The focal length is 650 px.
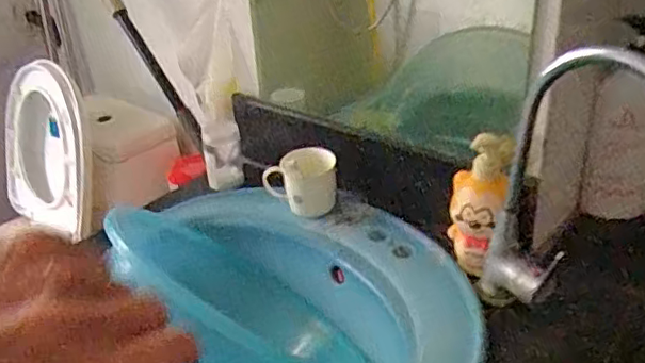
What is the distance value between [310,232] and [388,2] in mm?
1958

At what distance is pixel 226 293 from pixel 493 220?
393 millimetres

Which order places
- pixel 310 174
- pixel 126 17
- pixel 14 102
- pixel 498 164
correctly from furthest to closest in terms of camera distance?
pixel 14 102 → pixel 126 17 → pixel 310 174 → pixel 498 164

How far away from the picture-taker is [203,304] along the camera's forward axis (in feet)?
3.037

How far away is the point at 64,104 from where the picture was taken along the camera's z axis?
1341 millimetres

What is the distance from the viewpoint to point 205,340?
910 millimetres

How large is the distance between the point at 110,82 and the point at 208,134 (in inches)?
21.18

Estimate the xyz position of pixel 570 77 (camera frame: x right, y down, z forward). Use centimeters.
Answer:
(31.8, -13.4, 82.7)

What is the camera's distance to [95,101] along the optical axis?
147.5 centimetres

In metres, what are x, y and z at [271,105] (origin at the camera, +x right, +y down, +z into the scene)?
(-0.083, -0.122, 1.042)

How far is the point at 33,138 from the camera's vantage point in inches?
56.97

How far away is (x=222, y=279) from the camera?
924 millimetres

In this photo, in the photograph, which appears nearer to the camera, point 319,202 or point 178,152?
point 319,202

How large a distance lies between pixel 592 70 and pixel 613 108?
6.0 cm

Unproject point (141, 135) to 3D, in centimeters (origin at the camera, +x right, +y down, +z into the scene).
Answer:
(-41.1, -10.4, 146.0)

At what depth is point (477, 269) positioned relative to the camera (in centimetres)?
80.2

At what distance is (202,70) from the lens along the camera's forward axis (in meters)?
1.440

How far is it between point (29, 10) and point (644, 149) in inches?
55.34

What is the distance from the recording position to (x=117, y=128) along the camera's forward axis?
148.1 cm

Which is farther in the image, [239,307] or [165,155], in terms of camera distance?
[165,155]

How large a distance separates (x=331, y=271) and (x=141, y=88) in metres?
0.721

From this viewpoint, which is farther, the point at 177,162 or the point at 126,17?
the point at 177,162

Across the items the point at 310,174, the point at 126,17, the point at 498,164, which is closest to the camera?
the point at 498,164
